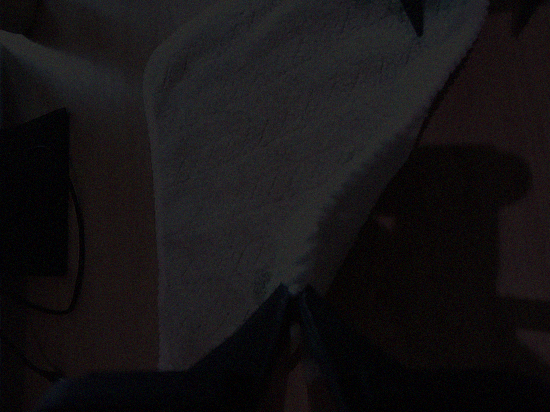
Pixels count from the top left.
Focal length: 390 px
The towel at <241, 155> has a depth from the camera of 29 centimeters.
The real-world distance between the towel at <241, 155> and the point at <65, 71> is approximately 28 centimeters.
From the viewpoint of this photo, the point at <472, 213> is 20 centimeters away.
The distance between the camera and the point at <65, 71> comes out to 43 centimeters.
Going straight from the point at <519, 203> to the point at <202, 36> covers 26 centimeters.
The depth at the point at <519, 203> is 19 centimeters.
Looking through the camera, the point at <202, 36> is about 32 centimeters away.
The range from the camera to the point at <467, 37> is 20 centimeters.
